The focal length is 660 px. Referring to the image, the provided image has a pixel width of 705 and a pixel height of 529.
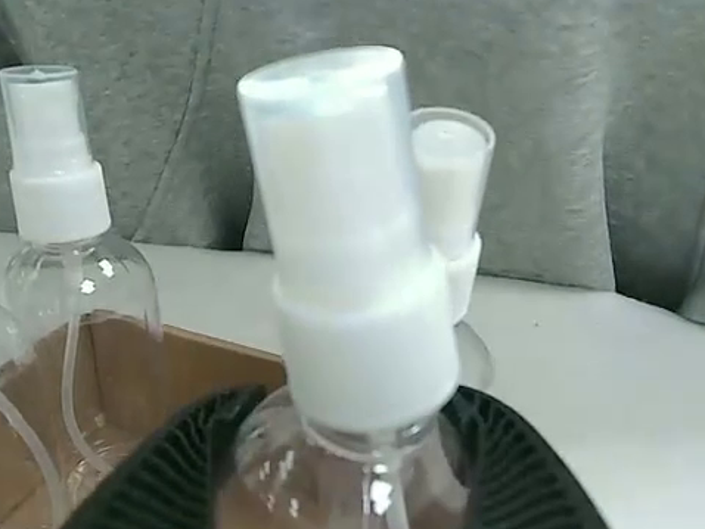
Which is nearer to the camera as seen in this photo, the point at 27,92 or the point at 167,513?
the point at 167,513

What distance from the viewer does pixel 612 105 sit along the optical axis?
279 millimetres

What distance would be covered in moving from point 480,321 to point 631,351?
2.96 inches

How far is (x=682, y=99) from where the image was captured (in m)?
0.272

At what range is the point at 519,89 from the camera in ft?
0.923

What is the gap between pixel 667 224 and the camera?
0.316m

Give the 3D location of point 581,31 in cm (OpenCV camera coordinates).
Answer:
(8.8, -8.9, 25.8)

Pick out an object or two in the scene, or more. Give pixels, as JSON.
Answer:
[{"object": "translucent cap", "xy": [323, 123]}, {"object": "held bottle", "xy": [323, 520]}]

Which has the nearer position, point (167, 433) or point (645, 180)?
point (167, 433)

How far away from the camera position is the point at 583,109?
0.281 meters

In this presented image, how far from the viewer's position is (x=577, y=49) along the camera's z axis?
0.263 metres

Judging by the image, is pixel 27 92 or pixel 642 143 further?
pixel 642 143

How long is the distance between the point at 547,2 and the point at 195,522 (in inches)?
9.11

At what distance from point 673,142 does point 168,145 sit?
24.0cm

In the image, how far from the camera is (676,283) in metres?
0.337

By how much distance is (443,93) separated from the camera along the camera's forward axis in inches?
11.51

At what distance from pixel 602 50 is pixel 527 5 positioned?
0.035 m

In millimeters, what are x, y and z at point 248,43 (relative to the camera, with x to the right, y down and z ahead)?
(-44, -95, 290)
